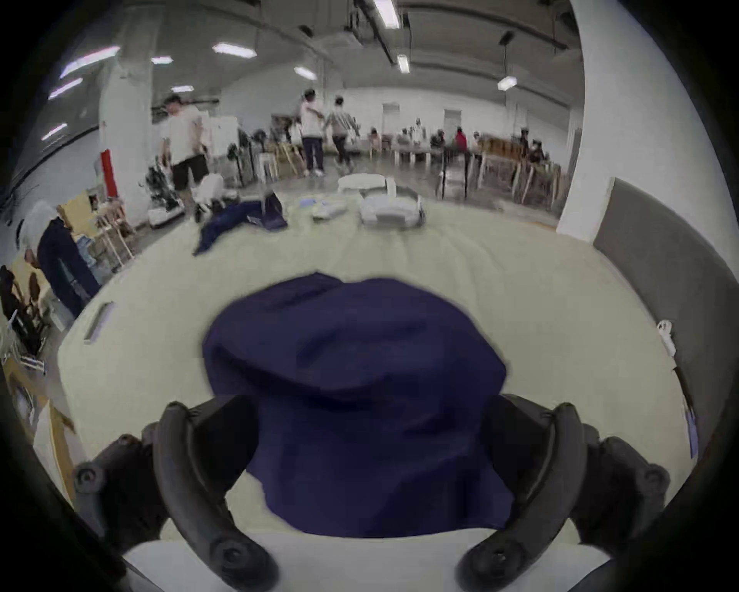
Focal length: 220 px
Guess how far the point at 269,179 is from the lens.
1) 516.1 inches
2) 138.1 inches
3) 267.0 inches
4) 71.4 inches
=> 2
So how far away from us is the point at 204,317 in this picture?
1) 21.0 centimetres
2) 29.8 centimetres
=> 2
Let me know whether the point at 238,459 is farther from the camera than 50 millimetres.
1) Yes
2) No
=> 1
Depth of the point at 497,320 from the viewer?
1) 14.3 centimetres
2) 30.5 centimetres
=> 2
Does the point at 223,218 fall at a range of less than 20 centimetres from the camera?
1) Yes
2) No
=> 2
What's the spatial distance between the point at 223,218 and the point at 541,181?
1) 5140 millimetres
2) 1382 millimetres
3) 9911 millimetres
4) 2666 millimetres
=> 1
